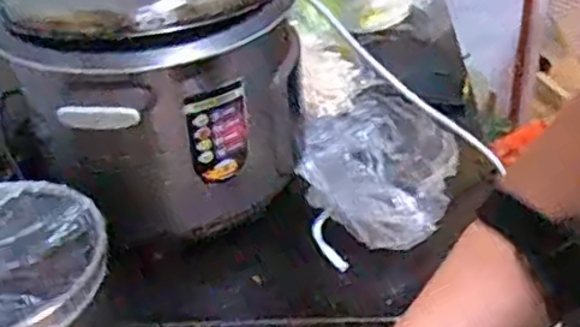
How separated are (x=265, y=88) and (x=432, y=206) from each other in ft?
0.633

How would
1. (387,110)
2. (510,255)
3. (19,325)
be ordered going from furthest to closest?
(387,110) → (19,325) → (510,255)

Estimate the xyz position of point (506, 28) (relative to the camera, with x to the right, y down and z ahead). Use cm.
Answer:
(48.0, -30.0, 162.1)

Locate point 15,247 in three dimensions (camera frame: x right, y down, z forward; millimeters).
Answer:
(-207, 63, 556)

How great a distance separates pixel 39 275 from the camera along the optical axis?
526 millimetres

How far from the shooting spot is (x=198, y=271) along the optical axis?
0.682 metres

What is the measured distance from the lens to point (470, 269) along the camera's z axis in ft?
1.222

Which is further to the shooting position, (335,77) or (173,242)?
(335,77)

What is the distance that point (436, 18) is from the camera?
102.6 cm

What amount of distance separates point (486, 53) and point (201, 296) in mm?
1158

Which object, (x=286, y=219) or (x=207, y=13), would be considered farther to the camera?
(x=286, y=219)

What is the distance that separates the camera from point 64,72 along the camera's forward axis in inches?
22.42

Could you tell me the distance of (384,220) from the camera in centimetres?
65.8

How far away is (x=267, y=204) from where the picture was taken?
71.5 cm

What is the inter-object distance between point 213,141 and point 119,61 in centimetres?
11.1

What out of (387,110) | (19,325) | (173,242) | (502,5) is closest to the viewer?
(19,325)

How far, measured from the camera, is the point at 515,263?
1.184 ft

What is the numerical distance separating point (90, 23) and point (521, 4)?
49.57 inches

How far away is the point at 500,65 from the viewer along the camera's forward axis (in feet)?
5.538

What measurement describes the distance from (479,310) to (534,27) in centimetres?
145.9

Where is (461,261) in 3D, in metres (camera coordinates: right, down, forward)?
(0.089, 0.051, 0.378)

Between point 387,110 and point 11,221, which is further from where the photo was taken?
point 387,110

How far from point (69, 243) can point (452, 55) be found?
69.1 centimetres
